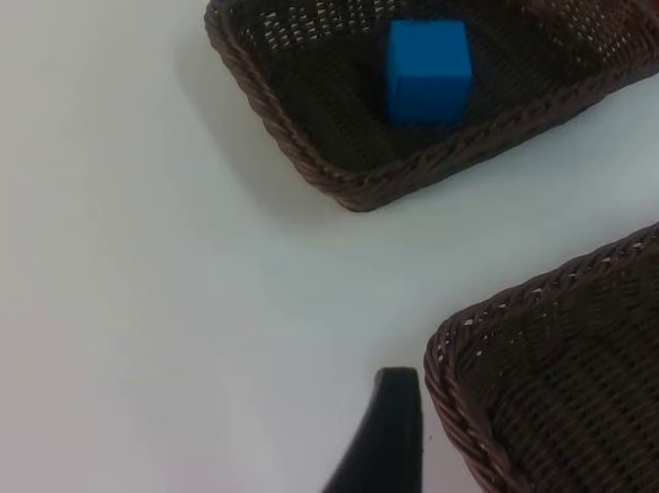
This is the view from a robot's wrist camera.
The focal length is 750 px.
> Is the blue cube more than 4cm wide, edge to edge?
Yep.
